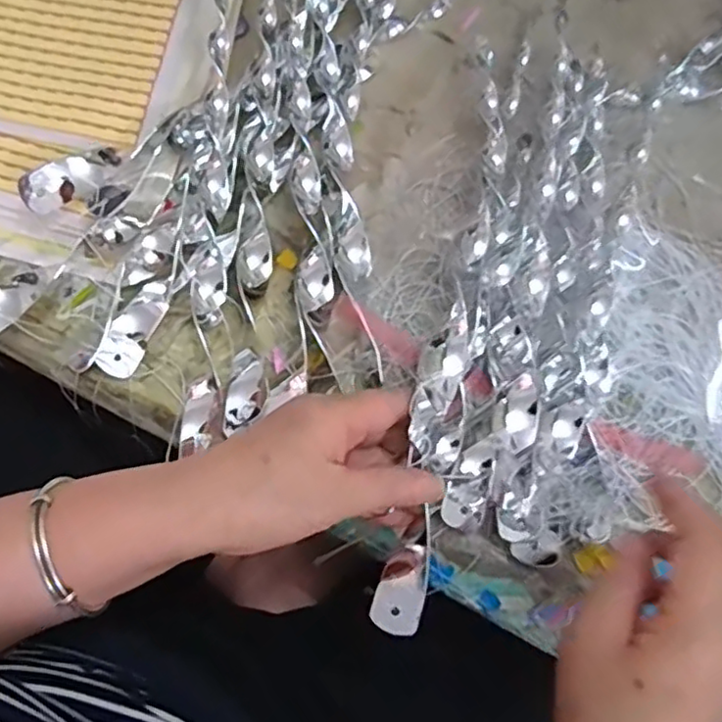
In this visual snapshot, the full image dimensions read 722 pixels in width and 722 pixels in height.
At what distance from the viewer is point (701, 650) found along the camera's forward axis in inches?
10.30

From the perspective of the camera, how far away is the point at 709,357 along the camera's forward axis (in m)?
0.393

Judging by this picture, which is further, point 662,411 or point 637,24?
point 637,24

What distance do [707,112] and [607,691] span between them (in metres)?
0.343

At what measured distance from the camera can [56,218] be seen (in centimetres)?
38.3

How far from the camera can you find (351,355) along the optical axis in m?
0.388

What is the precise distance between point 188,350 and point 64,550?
14.5 centimetres

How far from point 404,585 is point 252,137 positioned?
0.267 m

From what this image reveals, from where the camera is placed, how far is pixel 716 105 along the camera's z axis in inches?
16.76

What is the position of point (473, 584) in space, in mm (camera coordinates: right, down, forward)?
(60, 121, 367)

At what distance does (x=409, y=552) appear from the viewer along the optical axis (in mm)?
353

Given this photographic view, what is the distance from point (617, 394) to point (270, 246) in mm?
216

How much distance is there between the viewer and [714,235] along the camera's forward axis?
41.0cm

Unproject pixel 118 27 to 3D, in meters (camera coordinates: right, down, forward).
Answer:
(-0.156, -0.214, 0.411)

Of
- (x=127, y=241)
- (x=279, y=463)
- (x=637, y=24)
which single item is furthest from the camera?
(x=637, y=24)

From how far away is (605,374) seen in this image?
38.7cm

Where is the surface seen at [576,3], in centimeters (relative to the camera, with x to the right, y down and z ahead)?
(13.8, -23.1, 43.9)

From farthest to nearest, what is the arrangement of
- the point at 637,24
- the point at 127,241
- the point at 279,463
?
the point at 637,24, the point at 127,241, the point at 279,463

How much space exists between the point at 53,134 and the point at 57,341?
0.426ft

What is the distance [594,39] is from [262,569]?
41.8 cm

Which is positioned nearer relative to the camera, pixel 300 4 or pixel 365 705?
pixel 300 4

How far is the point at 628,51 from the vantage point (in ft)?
1.430

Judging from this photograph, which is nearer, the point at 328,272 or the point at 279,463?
the point at 279,463
